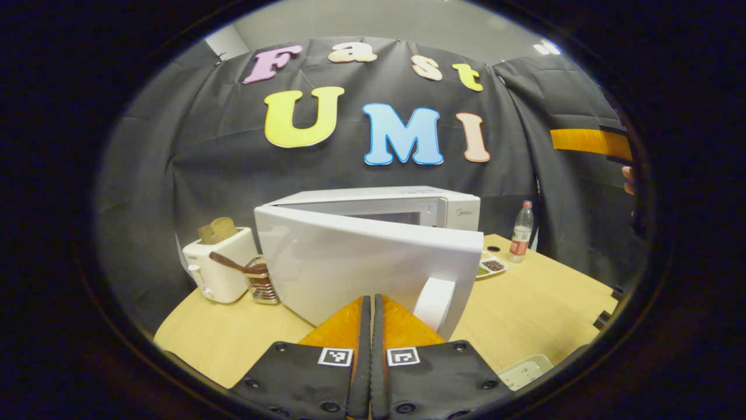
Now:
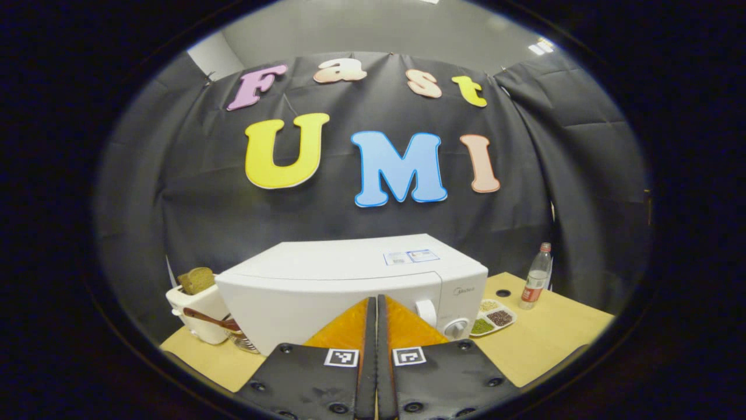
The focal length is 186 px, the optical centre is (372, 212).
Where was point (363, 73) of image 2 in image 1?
[374, 56]
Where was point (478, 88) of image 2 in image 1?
[476, 75]
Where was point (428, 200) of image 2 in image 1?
[427, 163]
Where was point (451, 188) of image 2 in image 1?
[447, 155]
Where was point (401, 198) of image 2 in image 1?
[404, 159]
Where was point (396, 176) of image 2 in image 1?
[400, 141]
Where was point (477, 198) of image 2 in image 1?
[469, 166]
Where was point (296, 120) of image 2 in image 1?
[314, 91]
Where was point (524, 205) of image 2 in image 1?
[511, 178]
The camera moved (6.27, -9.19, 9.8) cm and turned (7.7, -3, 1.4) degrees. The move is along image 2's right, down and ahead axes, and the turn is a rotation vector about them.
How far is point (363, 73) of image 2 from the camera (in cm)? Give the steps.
Same point in image 1: (374, 56)
Lens distortion: too large to triangulate
Estimated depth: about 68.5 cm
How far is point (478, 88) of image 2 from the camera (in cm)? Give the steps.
Same point in image 1: (476, 75)
Lens distortion: too large to triangulate
Estimated depth: about 80.2 cm
